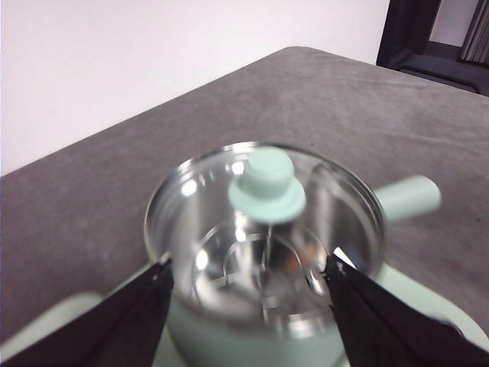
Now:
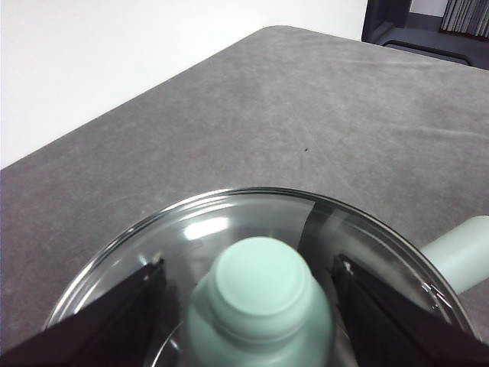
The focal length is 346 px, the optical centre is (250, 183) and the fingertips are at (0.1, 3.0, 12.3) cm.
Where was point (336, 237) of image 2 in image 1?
[326, 182]
